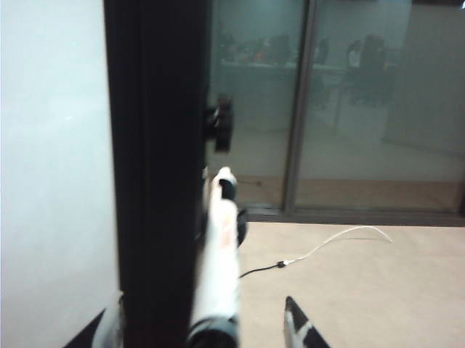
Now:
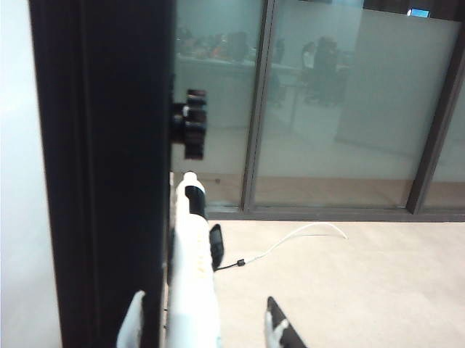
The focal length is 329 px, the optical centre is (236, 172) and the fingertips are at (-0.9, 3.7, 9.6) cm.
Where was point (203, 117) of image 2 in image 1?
[229, 120]
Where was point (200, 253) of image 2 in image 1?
[227, 230]
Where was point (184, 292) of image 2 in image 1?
[211, 259]
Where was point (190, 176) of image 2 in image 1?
[224, 171]
